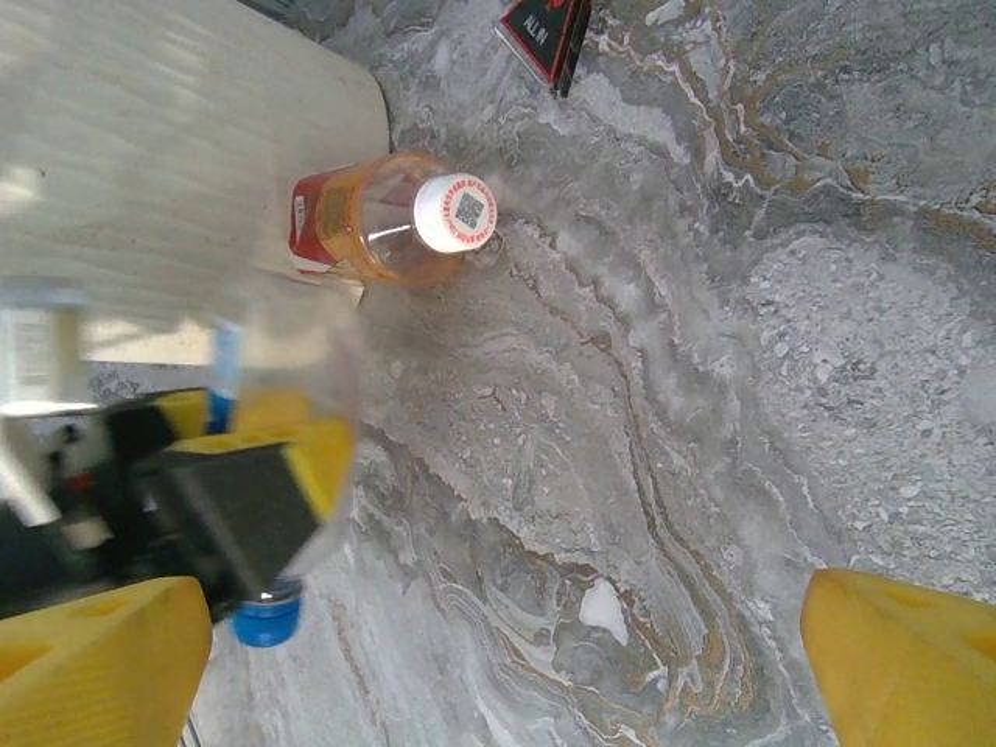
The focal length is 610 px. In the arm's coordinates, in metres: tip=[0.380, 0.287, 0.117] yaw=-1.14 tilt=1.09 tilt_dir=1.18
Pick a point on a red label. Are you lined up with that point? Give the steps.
Red label: pixel (312, 223)
Where the gripper would land, going straight down: (817, 574)
Error right in the picture ~ -0.186 m
Error up in the picture ~ 0.161 m
Picture right, in the arm's axes = (cos(yaw), sin(yaw)) = (cos(-1.14), sin(-1.14)) = (0.418, -0.909)
Picture up, in the arm's axes = (-sin(yaw), cos(yaw)) = (0.909, 0.418)
Move = error right * picture right + error up * picture up = -0.186 * (0.418, -0.909) + 0.161 * (0.909, 0.418) = (0.069, 0.236) m
Target = tip + move = (0.380, 0.287) + (0.069, 0.236) = (0.449, 0.523) m
Length of the move = sqrt(0.069**2 + 0.236**2) = 0.246 m
Lined up (within 0.02 m)? 0.246 >= 0.02, so no
